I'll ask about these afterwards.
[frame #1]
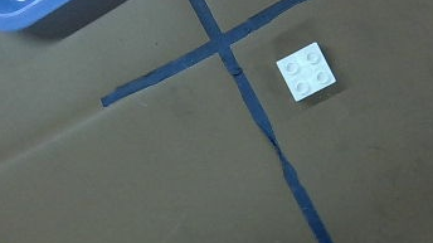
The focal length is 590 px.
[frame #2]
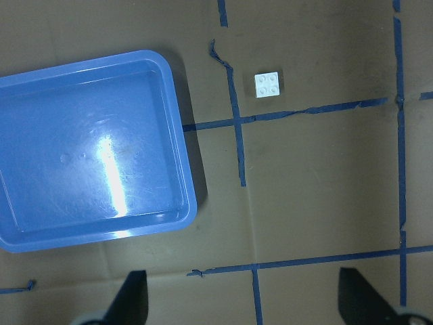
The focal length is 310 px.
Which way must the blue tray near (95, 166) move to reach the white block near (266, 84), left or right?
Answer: Right
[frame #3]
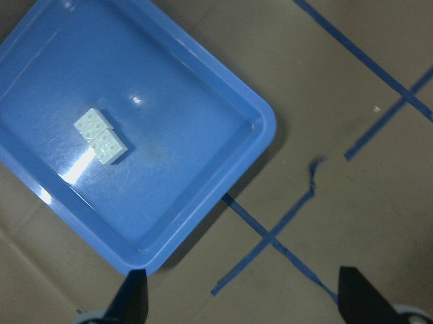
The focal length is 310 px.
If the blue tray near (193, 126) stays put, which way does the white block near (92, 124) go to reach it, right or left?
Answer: Right
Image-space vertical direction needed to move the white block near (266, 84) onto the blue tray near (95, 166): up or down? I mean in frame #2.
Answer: Down
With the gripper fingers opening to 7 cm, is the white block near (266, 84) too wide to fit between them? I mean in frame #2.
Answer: No
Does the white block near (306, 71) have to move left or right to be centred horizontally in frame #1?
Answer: Left
